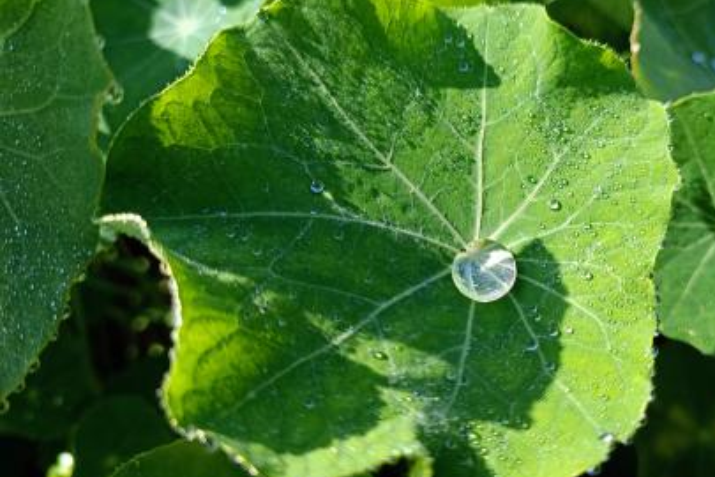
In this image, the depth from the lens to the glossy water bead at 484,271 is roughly 22 cm.
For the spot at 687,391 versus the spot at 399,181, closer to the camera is the spot at 399,181.
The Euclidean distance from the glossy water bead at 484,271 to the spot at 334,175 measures 2 cm.
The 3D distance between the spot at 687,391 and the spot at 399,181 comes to 8 cm.
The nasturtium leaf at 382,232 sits 22 cm from the camera.
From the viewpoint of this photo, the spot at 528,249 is 22 cm away.
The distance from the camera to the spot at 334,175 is 22 cm.
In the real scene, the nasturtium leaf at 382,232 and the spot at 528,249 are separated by 2 cm, point to point.
